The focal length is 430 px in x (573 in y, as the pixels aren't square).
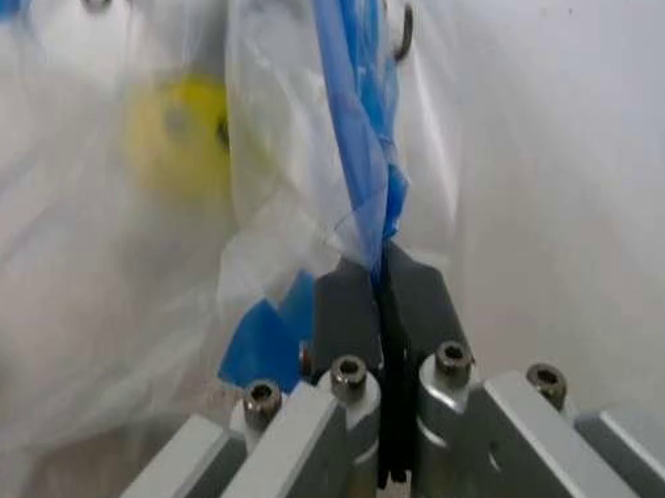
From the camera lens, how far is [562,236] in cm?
38.9

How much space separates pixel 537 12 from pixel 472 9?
49mm

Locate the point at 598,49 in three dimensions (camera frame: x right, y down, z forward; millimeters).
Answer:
(208, -118, 338)

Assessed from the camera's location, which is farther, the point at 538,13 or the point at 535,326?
the point at 535,326

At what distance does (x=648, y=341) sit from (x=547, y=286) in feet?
0.32

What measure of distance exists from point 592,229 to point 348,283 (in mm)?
348

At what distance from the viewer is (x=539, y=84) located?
0.36 metres

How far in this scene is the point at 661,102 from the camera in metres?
0.34

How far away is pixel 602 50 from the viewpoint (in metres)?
0.34

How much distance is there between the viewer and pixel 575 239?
387 millimetres

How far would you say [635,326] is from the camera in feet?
1.30

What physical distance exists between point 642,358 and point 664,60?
0.20 metres

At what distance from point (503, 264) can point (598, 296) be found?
0.285ft

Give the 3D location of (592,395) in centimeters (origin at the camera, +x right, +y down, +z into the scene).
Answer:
(25.8, 10.9, 42.7)

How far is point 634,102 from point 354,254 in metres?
0.33

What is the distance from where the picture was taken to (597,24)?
13.12 inches

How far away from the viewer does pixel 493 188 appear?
0.39 meters

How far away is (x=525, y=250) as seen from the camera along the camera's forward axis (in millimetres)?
402

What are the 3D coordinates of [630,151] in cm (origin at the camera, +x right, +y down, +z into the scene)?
(24.4, -6.0, 35.4)
